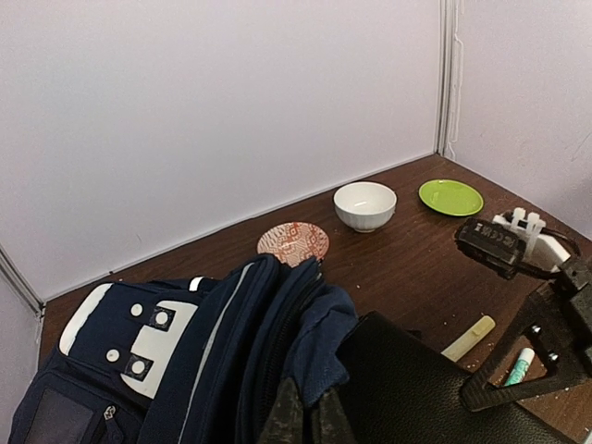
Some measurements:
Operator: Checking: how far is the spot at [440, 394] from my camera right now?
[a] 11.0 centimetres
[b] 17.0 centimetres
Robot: [b]
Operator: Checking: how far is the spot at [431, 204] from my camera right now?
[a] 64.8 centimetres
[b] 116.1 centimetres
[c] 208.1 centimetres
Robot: [a]
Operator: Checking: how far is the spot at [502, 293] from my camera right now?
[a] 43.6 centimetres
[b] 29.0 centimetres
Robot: [a]
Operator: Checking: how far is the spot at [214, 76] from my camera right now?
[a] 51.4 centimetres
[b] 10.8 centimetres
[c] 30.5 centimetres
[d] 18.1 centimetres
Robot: [a]
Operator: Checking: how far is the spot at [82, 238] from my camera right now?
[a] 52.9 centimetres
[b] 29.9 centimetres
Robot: [a]
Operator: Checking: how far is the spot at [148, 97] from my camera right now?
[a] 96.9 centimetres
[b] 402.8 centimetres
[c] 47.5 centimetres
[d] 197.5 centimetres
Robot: [c]
